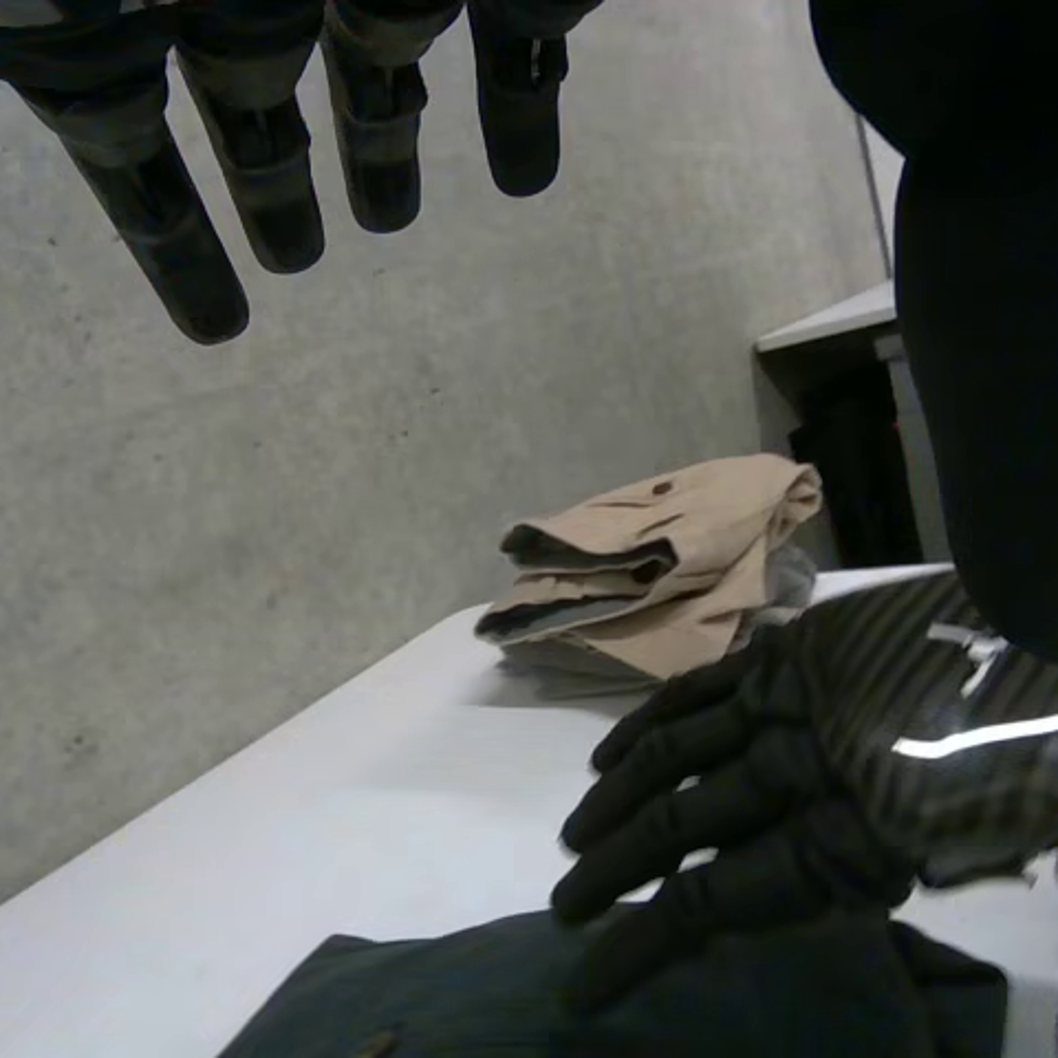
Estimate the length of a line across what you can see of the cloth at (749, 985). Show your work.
True size ≈ 30.9 cm
Edge pixels: (283, 985), (1003, 985)
Apparent size = 1003 − 283 = 720 px
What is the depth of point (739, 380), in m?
1.660
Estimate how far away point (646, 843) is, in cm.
23.5
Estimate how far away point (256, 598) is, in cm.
79.0
